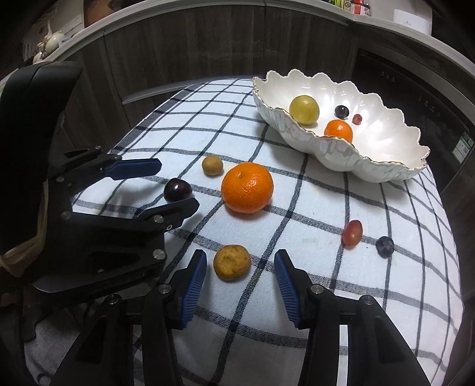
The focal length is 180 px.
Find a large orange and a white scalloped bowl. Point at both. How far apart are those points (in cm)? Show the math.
Large orange: pixel (248, 185), depth ~ 14.7 cm
White scalloped bowl: pixel (385, 150), depth ~ 22.6 cm
Offset across the image ~ 24.9 cm
Depth offset = 22.6 - 14.7 = 7.9 cm
Straight-line distance = sqrt(offset across the image**2 + depth offset**2) = sqrt(24.9**2 + 7.9**2) = 26.1 cm
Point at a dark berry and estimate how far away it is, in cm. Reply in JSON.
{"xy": [385, 244], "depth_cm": 13.3}
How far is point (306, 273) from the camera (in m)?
0.092
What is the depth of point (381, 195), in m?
0.184
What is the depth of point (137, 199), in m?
0.175
